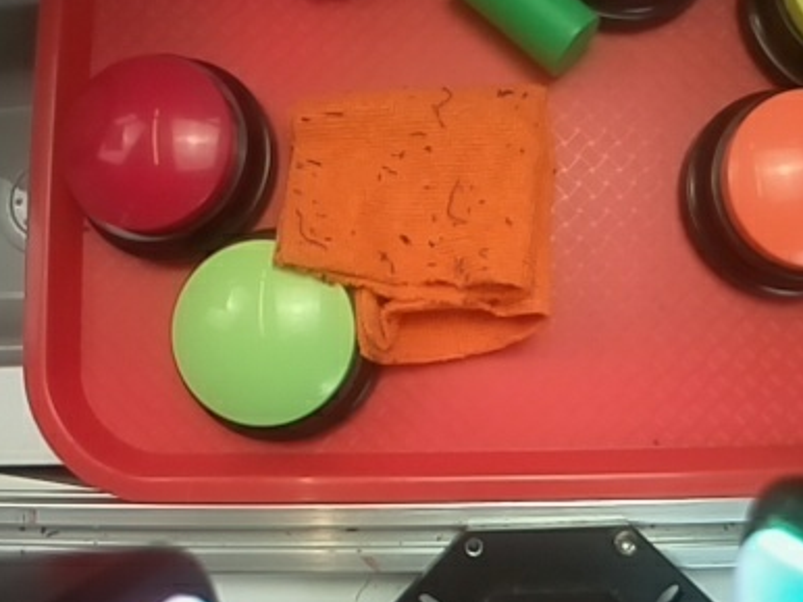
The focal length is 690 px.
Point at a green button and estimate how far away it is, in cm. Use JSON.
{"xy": [265, 334], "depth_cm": 25.3}
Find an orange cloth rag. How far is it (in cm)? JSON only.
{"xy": [423, 217], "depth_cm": 27.2}
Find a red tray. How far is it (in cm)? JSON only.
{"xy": [689, 396], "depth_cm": 29.1}
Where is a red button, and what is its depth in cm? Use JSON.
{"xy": [154, 148], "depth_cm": 25.6}
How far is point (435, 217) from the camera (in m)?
0.27
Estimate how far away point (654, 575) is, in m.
0.26
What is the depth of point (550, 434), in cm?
28.9
